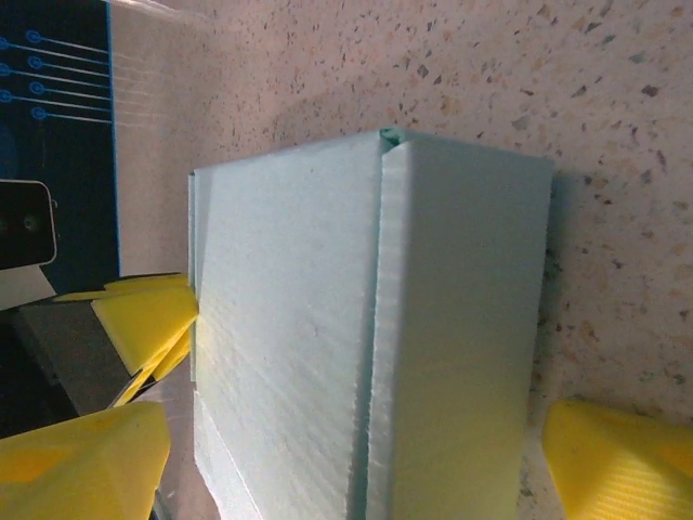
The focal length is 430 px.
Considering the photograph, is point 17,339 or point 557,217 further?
point 17,339

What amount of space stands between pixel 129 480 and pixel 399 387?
5.5 centimetres

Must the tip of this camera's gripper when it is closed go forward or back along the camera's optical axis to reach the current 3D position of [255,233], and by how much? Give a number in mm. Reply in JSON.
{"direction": "forward", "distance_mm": 33}

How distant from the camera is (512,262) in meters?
0.081

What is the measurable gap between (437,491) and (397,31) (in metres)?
0.132

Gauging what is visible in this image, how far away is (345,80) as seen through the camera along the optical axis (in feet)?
0.528

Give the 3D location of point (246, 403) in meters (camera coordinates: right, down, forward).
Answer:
(-0.032, 0.044, 0.133)

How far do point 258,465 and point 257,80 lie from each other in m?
0.186

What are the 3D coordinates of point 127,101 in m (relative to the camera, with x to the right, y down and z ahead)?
(-0.276, -0.204, 0.526)

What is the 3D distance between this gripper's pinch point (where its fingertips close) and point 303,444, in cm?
1.3

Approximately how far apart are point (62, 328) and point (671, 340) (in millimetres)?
204

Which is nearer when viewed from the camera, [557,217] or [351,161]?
[351,161]

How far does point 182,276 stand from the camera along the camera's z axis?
22.5 centimetres

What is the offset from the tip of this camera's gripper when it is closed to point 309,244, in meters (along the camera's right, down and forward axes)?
(-0.010, -0.039, 0.001)

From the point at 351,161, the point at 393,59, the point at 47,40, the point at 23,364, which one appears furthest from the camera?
the point at 47,40

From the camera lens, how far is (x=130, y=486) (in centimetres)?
8.0

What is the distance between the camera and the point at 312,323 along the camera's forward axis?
0.303 ft

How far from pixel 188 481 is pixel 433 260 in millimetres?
390

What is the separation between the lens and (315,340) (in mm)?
90

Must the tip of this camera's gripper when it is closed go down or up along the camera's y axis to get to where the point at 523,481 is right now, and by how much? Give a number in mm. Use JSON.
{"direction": "down", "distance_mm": 21}

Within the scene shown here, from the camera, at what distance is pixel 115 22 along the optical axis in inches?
22.74

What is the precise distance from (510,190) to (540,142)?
0.032m

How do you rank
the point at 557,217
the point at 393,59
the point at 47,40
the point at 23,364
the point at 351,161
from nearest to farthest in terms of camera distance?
the point at 351,161
the point at 557,217
the point at 393,59
the point at 23,364
the point at 47,40

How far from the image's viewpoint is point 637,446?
69mm

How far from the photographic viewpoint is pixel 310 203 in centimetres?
9.4

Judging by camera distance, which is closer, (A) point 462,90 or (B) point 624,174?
(B) point 624,174

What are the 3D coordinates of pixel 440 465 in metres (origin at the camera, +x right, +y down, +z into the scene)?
(0.017, 0.037, 0.077)
